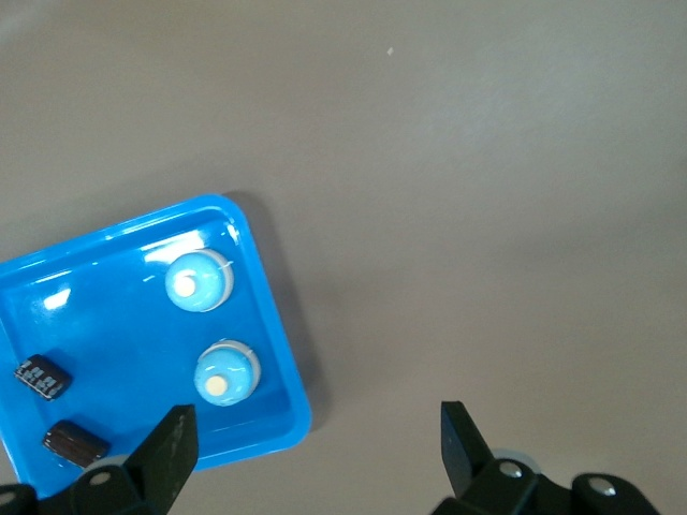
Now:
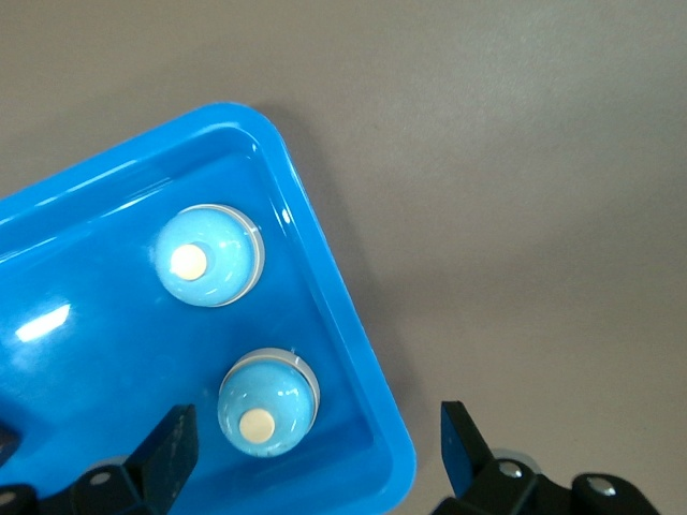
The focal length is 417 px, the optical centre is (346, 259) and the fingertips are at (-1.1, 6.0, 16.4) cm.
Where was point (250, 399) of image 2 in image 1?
[214, 370]
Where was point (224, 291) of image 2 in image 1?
[205, 303]
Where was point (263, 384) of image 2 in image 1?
[223, 362]
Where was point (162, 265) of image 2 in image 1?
[169, 286]
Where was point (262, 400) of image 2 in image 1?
[221, 372]
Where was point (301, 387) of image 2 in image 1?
[246, 367]
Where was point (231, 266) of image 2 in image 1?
[210, 289]
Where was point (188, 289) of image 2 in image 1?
[183, 301]
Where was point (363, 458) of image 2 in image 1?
[282, 415]
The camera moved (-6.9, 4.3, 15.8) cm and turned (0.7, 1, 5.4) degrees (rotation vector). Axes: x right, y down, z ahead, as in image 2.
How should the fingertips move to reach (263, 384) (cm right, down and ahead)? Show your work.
Match in image 1: (223, 362)
Lens distortion: small
With the camera's turn undone = (223, 362) rotated by (-0.7, -1, -5.4) degrees = (225, 380)
Parallax in x = 225 − 263 = -38 px
Pixels from centre = 225 − 346 = -121 px
Depth = (focal length × move right − pixels from centre × move ahead) / parallax = (417 × (-6.9) − (-121) × 15.8) / (-38) = (-2877.3 − (-1911.8)) / (-38) = -965.5 / (-38) = 25.4 cm
Right of the camera = (x − centre x) × depth / focal length = (263 − 346) × 25.4 / 417 = -5.1 cm
Down from the camera = (y − centre y) × depth / focal length = (384 − 259) × 25.4 / 417 = 7.6 cm
Offset = (right, down, depth) − fingertips = (-5.1, 7.6, 25.4) − (-1.1, 6.0, 16.4) = (-4.0, 1.6, 9.0) cm
Between the fingers? no
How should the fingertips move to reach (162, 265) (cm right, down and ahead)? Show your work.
Match in image 1: (169, 286)
Lens distortion: small
With the camera's turn undone = (169, 286) rotated by (-0.7, -1, -5.4) degrees = (164, 308)
Parallax in y = 308 − 265 = 43 px
Pixels from centre = 308 − 259 = 49 px
Depth = (focal length × move down − pixels from centre × move ahead) / parallax = (417 × 4.3 − 49 × 15.8) / 43 = (1793.1 − 774.2) / 43 = 1018.9 / 43 = 23.7 cm
Right of the camera = (x − centre x) × depth / focal length = (162 − 346) × 23.7 / 417 = -10.5 cm
Down from the camera = (y − centre y) × depth / focal length = (265 − 259) × 23.7 / 417 = 0.3 cm
Offset = (right, down, depth) − fingertips = (-10.5, 0.3, 23.7) − (-1.1, 6.0, 16.4) = (-9.4, -5.7, 7.3) cm
Between the fingers? no
